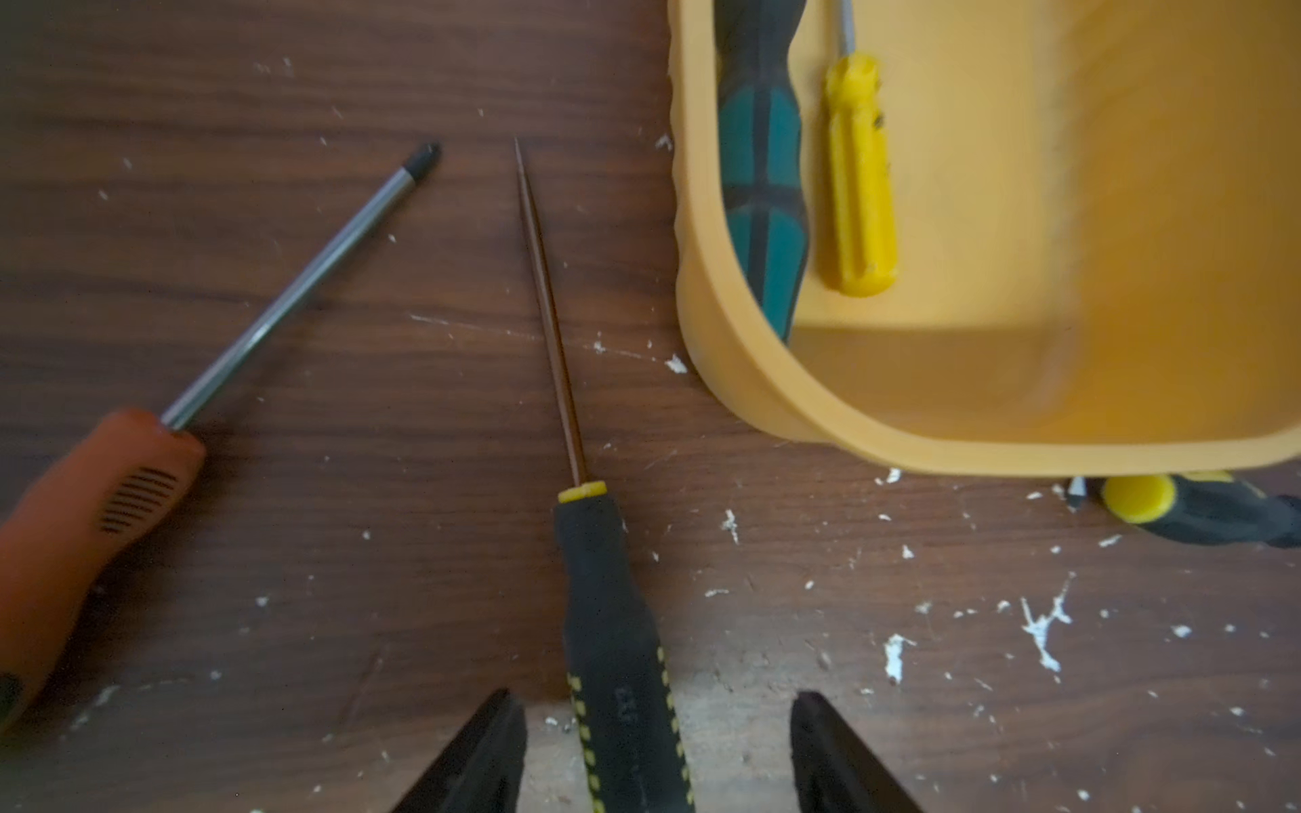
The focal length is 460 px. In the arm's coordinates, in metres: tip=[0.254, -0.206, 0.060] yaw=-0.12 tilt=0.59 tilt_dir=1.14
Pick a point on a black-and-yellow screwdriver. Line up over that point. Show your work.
Black-and-yellow screwdriver: at (618, 655)
Spot straight below the gripper: (639, 669)
Error right in the image ≈ -0.005 m
Error up in the image ≈ 0.003 m
Image right, in the arm's axes = (cos(yaw), sin(yaw)) = (cos(-0.12), sin(-0.12)) = (0.993, -0.120)
Image up, in the arm's axes = (-sin(yaw), cos(yaw)) = (0.120, 0.993)
Move = error right · image right + error up · image up = -0.005 · (0.993, -0.120) + 0.003 · (0.120, 0.993) = (-0.005, 0.004) m
Goal = tip + move = (0.254, -0.206) + (-0.005, 0.004) = (0.249, -0.202) m
Distance to move = √((-0.005)² + 0.004²) = 0.006 m
Lined up before the move (within 0.02 m)? 0.006 < 0.02, so yes
